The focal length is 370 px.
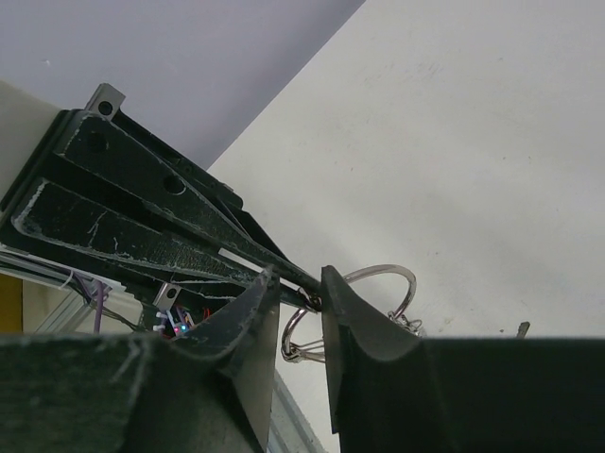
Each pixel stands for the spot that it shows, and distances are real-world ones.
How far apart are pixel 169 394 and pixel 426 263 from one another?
17.25 inches

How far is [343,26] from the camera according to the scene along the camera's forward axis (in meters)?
0.739

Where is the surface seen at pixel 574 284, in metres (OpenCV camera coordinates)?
(0.266, 0.054, 0.358)

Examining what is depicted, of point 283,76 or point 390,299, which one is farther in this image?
point 283,76

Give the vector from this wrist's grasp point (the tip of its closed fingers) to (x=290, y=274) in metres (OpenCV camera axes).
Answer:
(-0.004, 0.002, 0.010)

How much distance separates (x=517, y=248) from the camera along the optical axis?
399 millimetres

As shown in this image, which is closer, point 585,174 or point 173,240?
point 173,240

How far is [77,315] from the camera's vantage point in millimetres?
812

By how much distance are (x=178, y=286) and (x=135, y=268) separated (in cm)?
2.8

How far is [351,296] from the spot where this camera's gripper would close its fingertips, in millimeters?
45

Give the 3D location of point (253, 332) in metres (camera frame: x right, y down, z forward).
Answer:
(-0.011, 0.023, 0.081)

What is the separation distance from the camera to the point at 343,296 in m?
0.106

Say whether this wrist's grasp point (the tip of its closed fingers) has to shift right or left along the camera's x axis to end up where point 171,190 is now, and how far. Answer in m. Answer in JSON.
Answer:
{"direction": "left", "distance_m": 0.055}

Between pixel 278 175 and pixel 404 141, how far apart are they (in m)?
0.224

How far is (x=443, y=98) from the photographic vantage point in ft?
1.756

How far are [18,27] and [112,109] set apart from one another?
559 mm

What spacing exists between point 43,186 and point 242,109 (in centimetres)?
70.8

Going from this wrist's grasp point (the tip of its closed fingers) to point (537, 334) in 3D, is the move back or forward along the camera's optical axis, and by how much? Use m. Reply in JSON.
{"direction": "forward", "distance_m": 0.207}

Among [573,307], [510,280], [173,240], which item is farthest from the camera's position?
[510,280]

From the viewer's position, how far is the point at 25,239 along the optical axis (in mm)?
143

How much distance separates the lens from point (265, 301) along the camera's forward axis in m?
0.103

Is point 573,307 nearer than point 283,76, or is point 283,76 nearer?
point 573,307

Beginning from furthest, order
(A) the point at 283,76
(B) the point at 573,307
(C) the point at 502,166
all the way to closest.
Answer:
1. (A) the point at 283,76
2. (C) the point at 502,166
3. (B) the point at 573,307

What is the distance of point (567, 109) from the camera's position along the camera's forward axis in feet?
1.426

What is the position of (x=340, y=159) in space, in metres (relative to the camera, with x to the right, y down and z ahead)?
(0.059, -0.111, 0.588)

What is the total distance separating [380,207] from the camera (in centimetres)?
51.3

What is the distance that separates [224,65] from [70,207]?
669 mm
